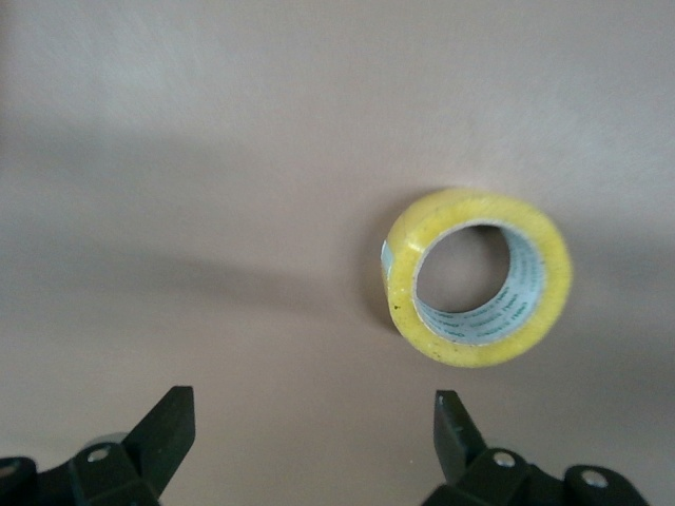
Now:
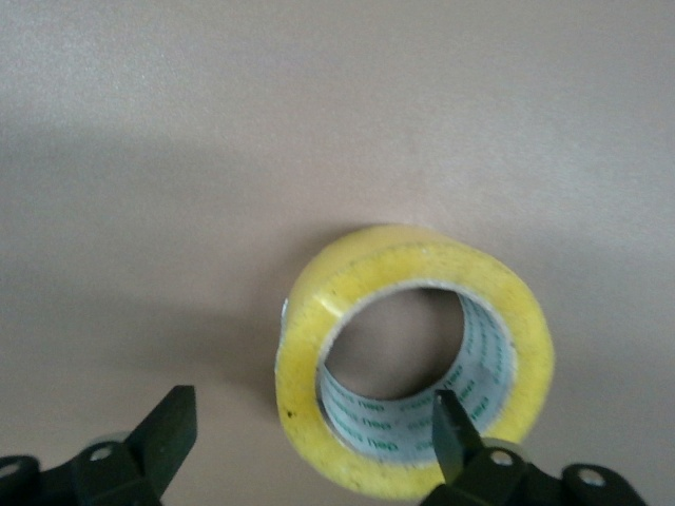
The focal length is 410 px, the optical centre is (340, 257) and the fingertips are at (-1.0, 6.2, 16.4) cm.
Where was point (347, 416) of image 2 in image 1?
[429, 317]
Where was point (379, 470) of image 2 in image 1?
[452, 347]
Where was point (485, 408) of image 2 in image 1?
[525, 308]
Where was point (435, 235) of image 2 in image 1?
[489, 192]
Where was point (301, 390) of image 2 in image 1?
[404, 291]
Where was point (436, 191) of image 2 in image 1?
[490, 162]
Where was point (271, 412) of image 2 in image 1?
[374, 319]
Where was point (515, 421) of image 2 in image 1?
[545, 315]
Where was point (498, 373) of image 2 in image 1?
[533, 285]
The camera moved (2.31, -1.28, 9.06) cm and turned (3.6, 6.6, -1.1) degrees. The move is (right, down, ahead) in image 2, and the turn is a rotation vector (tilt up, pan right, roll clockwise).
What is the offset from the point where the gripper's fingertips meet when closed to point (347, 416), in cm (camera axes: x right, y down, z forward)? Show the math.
Same point in image 1: (429, 317)
Lens distortion: small
Corrected for the turn = (429, 317) rotated by (-3.6, -6.6, 1.1) degrees = (380, 344)
Parallax in y = 344 − 416 = -72 px
Pixels from centre = 344 − 257 = 87 px
Depth = (focal length × move down − pixels from centre × move ahead) ÷ parallax = (410 × (-1.28) − 87 × 9.06) ÷ (-72) = (-524.8 − 788.22) ÷ (-72) = -1313.02 ÷ (-72) = 18.2 cm
Right of the camera = (x − centre x) × depth ÷ focal length = (347 − 340) × 18.2 ÷ 410 = 0.3 cm
Down from the camera = (y − centre y) × depth ÷ focal length = (416 − 257) × 18.2 ÷ 410 = 7.1 cm
From the fingertips = (right, down, depth) − fingertips = (0.3, 7.1, 18.2) − (-1.0, 6.2, 16.4) = (1.3, 0.9, 1.8) cm
Is that point where the fingertips would close? no
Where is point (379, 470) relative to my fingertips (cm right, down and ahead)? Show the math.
Same point in image 1: (452, 347)
Lens distortion: small
Corrected for the turn = (452, 347) rotated by (-3.6, -6.6, 1.1) degrees = (402, 374)
Parallax in y = 374 − 470 = -96 px
Pixels from centre = 374 − 257 = 117 px
Depth = (focal length × move down − pixels from centre × move ahead) ÷ parallax = (410 × (-1.28) − 117 × 9.06) ÷ (-96) = (-524.8 − 1060.02) ÷ (-96) = -1584.82 ÷ (-96) = 16.5 cm
Right of the camera = (x − centre x) × depth ÷ focal length = (379 − 340) × 16.5 ÷ 410 = 1.6 cm
Down from the camera = (y − centre y) × depth ÷ focal length = (470 − 257) × 16.5 ÷ 410 = 8.6 cm
From the fingertips = (right, down, depth) − fingertips = (1.6, 8.6, 16.5) − (-1.0, 6.2, 16.4) = (2.6, 2.4, 0.1) cm
Is that point where the fingertips would close? no
